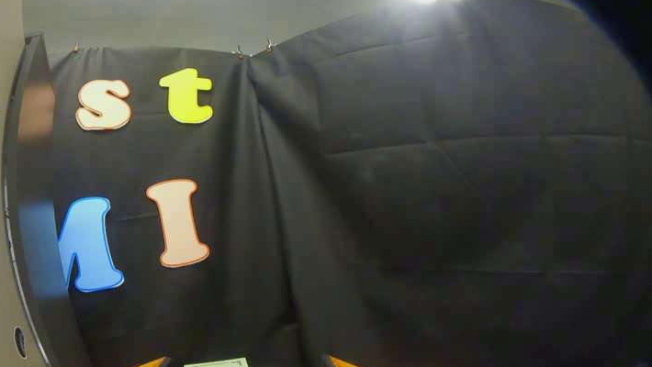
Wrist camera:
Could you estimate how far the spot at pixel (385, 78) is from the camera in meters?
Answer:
0.83 m
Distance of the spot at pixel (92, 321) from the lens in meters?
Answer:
0.50 m
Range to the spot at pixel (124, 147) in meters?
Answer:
0.72 m
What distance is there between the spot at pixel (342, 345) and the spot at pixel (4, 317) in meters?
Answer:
0.83 m
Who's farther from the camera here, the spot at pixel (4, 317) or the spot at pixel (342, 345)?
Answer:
the spot at pixel (342, 345)
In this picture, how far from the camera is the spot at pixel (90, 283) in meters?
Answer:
0.54 m
